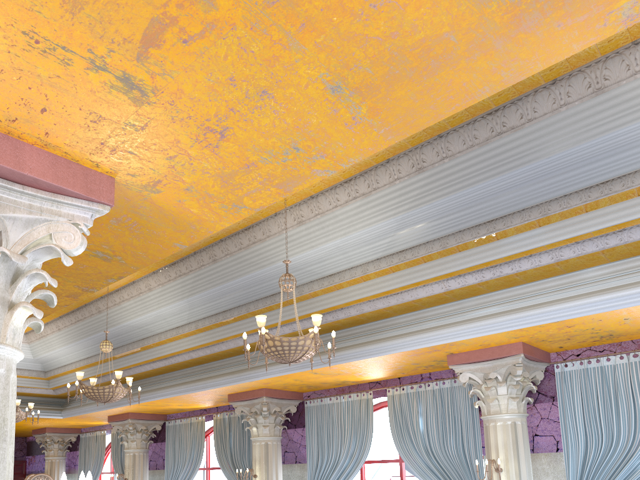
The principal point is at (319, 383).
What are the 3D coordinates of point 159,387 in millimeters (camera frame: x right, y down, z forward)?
(-3284, 80, 10923)

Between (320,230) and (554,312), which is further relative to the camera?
(320,230)

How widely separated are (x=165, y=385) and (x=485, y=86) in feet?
31.2

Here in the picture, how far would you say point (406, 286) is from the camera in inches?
256

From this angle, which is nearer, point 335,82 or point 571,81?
point 335,82

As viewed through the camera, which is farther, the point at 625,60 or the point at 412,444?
the point at 412,444

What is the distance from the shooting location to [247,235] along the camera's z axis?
23.4 feet

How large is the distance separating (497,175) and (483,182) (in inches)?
5.7

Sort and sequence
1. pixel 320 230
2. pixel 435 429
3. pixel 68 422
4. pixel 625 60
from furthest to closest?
pixel 68 422, pixel 435 429, pixel 320 230, pixel 625 60

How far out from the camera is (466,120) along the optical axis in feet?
16.5

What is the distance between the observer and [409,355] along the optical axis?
7.37 m

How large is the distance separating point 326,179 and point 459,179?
1.49 m

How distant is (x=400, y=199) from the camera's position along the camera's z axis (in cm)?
575

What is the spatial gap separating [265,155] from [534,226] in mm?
3787

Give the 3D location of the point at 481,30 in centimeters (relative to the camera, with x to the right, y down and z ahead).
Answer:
(56, -123, 186)

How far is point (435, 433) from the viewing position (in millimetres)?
8501

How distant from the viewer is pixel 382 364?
7936 millimetres

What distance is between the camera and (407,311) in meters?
7.22

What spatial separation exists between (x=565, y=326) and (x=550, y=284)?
51 cm

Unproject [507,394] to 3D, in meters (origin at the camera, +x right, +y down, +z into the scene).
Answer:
(2.50, 0.14, 7.11)

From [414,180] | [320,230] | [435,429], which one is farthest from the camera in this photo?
[435,429]

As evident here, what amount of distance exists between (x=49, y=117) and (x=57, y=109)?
0.08 m

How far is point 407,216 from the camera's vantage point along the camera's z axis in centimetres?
588
